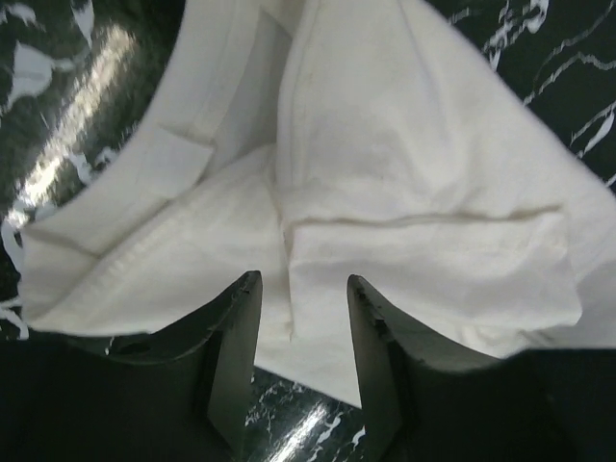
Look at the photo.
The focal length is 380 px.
The gap between the jaw tips and the cloth located at <409, 177> is about 0.09 m.
